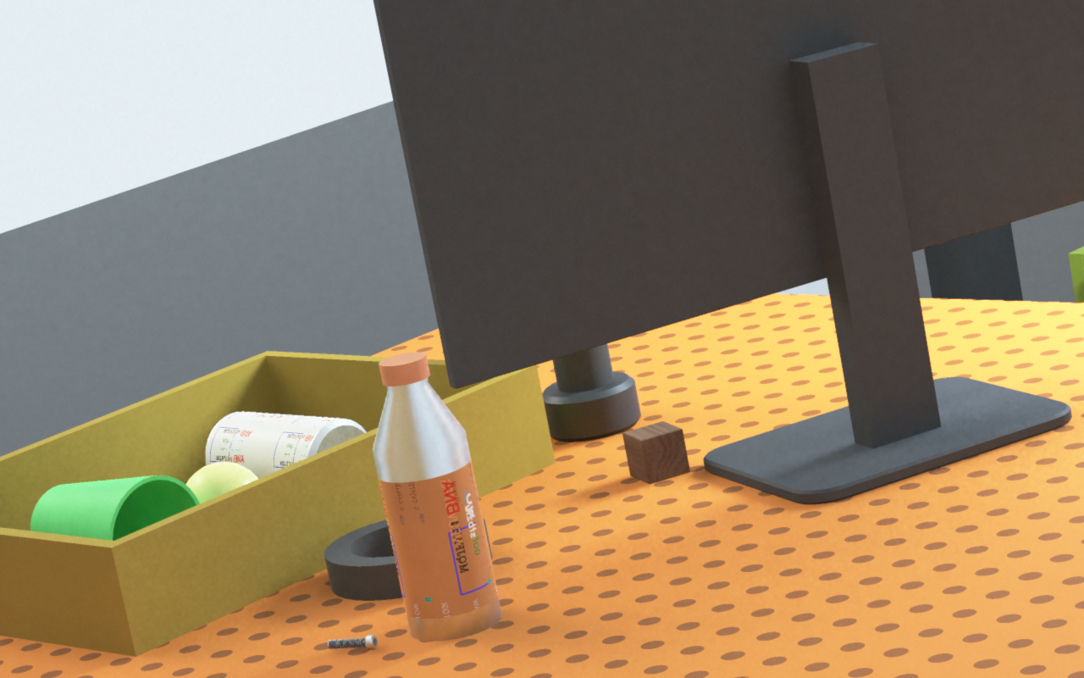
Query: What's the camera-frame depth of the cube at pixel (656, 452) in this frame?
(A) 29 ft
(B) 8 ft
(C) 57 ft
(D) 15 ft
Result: B
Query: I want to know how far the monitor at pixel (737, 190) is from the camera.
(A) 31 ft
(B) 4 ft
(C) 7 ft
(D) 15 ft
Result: C
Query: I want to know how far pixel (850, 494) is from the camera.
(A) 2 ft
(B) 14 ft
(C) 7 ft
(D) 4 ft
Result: C
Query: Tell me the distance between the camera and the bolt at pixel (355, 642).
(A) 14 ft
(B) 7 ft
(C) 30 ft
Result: B
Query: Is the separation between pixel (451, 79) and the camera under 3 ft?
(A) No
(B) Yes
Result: A
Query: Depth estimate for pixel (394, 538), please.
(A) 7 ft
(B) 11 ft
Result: A
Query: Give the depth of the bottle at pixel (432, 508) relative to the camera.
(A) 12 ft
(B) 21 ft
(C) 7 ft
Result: C
